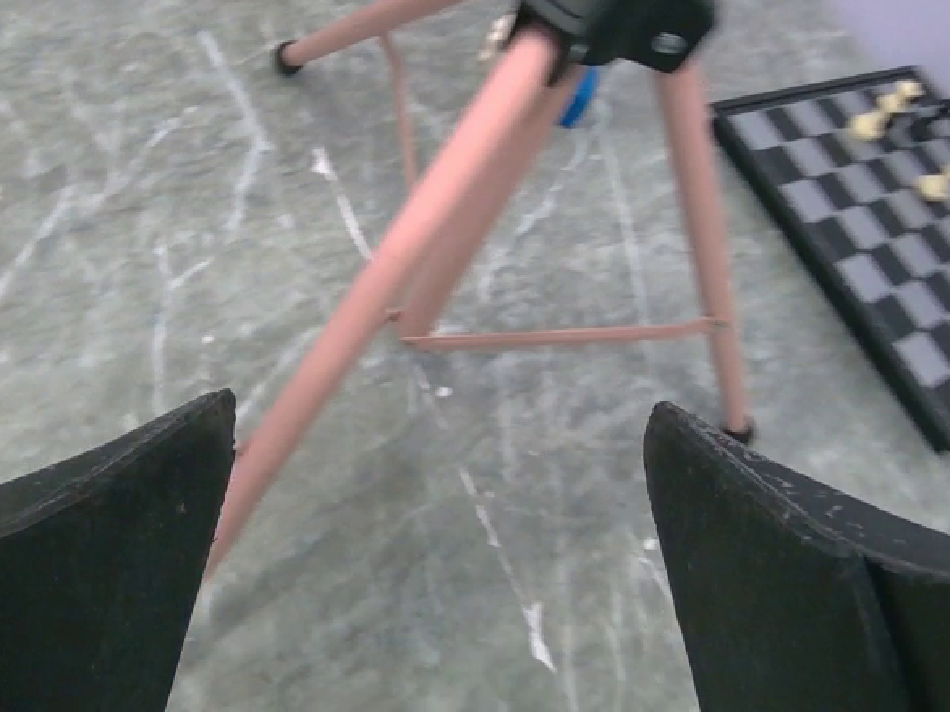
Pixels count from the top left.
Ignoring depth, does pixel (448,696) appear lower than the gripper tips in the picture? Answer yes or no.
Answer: yes
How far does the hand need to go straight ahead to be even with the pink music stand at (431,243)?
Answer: 5.8 cm
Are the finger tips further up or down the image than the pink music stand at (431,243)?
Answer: down
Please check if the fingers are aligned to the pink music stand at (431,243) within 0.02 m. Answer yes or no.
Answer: yes
